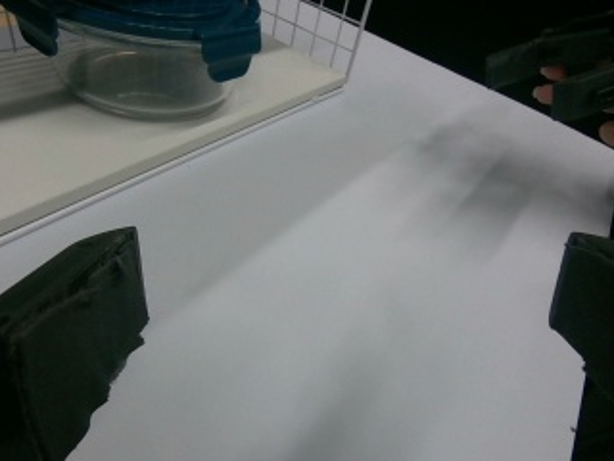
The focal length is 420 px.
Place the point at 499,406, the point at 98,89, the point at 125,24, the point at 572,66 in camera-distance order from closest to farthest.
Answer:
the point at 499,406 < the point at 125,24 < the point at 98,89 < the point at 572,66

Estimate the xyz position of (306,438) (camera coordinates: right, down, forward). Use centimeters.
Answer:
(0.0, 8.4, 16.8)

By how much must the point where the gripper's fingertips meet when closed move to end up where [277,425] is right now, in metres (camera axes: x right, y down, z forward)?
(-0.022, 0.072, 0.056)

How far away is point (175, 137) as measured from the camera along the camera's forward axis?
274mm

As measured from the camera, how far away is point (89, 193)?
0.752ft

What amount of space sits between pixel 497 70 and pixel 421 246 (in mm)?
154

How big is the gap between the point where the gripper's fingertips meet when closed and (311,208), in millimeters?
164

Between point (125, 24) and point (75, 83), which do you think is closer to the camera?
point (125, 24)

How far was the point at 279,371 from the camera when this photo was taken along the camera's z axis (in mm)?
187

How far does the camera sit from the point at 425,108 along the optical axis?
437mm

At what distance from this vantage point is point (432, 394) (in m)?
0.20

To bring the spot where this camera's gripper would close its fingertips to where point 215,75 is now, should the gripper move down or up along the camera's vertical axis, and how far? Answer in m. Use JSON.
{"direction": "up", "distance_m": 0.102}

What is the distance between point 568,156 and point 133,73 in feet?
1.39

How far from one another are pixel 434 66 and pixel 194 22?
0.40m

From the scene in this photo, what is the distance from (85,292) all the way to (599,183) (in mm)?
469

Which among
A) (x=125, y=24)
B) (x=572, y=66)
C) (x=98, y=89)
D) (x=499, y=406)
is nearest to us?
(x=499, y=406)

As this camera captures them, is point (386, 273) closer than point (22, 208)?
No

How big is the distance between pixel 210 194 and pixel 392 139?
18.5cm

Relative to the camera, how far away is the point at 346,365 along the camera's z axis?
196 mm

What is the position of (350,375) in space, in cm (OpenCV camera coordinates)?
(2.0, 6.7, 19.3)

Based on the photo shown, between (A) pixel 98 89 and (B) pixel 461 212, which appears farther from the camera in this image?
(B) pixel 461 212

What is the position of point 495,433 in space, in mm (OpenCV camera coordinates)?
(86, 92, 188)

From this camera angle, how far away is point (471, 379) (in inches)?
8.11

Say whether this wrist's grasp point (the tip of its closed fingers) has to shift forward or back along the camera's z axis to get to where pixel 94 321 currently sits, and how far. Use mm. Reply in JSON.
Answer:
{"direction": "back", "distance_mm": 47}

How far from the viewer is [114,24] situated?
0.737 ft

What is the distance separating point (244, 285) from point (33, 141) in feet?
0.49

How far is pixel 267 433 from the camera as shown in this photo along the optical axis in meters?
0.17
